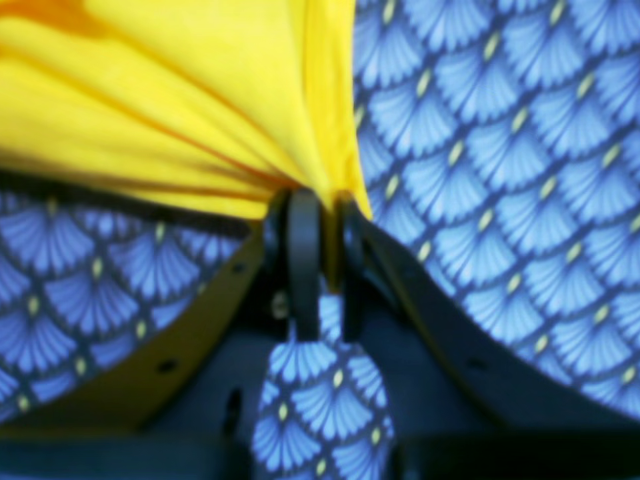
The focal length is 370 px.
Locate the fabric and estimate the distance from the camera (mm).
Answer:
(165,100), 110 mm

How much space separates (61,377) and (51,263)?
0.043 m

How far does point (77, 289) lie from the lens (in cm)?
13.2

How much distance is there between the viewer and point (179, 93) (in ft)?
0.363

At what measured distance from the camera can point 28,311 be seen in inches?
5.19

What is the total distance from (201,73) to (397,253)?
78 mm

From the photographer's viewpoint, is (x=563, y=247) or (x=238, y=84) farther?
(x=563, y=247)

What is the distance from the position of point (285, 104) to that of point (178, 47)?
0.115ft

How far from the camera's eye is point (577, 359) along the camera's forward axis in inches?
5.79

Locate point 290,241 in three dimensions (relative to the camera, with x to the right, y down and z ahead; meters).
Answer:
(-0.008, 0.000, 0.094)

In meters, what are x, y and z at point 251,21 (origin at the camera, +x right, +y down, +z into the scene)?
(-0.020, -0.063, 0.106)

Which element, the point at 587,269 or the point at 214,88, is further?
the point at 587,269

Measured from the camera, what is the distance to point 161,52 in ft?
0.356

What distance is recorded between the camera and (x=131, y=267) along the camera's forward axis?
132 mm

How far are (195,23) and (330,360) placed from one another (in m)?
0.123

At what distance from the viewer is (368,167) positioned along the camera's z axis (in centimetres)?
13.3

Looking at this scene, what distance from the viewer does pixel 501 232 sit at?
0.454 feet
